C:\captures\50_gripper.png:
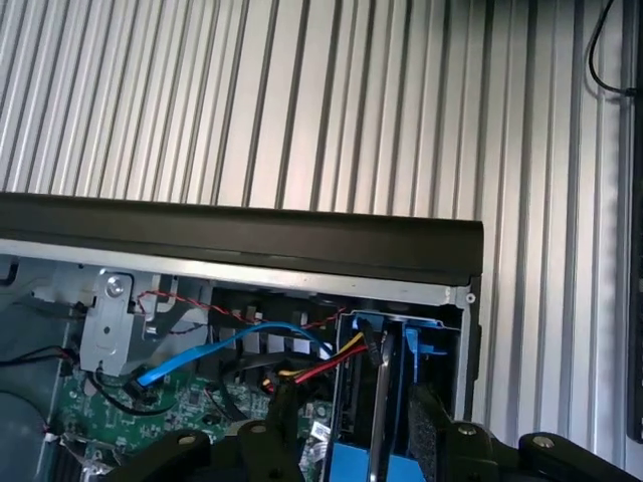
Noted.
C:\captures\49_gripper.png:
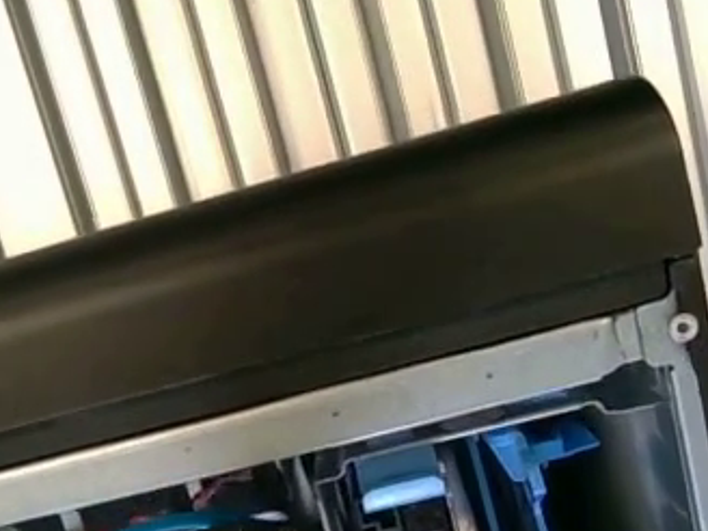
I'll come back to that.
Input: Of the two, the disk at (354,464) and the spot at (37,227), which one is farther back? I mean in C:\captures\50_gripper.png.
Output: The spot at (37,227), it's more distant.
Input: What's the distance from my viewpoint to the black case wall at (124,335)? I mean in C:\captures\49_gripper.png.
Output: It's 15.1 cm away.
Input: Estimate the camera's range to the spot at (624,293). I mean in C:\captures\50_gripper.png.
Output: That's 33.4 cm.
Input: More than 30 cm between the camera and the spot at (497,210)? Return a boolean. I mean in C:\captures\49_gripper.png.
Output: false
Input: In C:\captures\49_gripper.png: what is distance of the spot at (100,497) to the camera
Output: Estimated at 15.5 cm.
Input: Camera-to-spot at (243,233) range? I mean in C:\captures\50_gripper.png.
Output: 24.2 cm or so.
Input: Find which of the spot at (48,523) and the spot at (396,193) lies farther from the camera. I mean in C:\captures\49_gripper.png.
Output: the spot at (48,523)
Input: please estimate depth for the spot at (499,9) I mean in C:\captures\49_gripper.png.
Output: The spot at (499,9) sits about 32.2 cm away.
